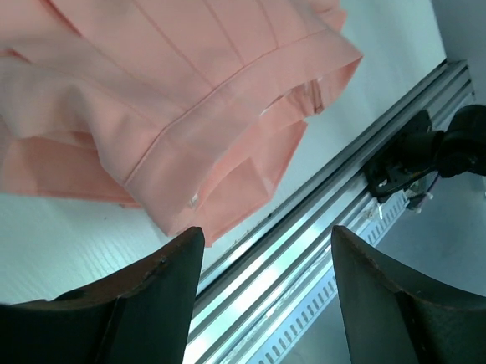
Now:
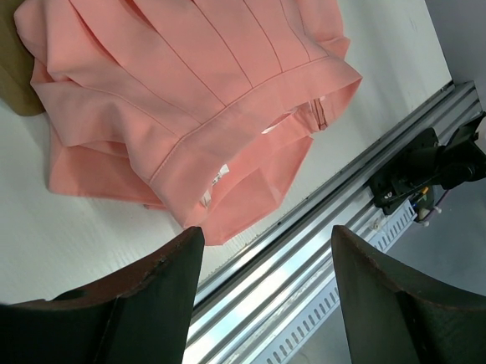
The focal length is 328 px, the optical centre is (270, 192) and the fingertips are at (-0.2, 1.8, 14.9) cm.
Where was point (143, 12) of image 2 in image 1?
out of view
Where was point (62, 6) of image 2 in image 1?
out of view
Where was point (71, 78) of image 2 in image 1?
[17, 52]
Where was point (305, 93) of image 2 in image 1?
[303, 73]
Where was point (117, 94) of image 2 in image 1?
[79, 75]
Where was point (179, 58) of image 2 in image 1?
[156, 28]
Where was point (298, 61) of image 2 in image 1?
[295, 35]
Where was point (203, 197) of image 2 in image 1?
[191, 199]
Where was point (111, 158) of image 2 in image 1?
[77, 150]
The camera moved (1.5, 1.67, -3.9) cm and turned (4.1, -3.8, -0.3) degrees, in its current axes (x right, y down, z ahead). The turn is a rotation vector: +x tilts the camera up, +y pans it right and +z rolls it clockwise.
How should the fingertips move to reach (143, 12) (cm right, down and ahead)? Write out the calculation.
Match in image 1: out of view, so can't triangulate
Estimated depth ≈ 29.3 cm
Right of the camera ≈ -11.5 cm
Down from the camera ≈ -16.3 cm
From the fingertips = (right, down, depth) - fingertips = (-11.5, -16.3, 29.3) - (-0.2, 1.8, 14.9) = (-11.3, -18.1, 14.4) cm
Would the fingertips close on that exact spot? no
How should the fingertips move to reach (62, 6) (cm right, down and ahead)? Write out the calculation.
Match in image 1: out of view, so can't triangulate
Estimated depth ≈ 26.2 cm
Right of the camera ≈ -16.9 cm
Down from the camera ≈ -15.1 cm
From the fingertips = (right, down, depth) - fingertips = (-16.9, -15.1, 26.2) - (-0.2, 1.8, 14.9) = (-16.7, -16.9, 11.3) cm
Would the fingertips close on that exact spot? no
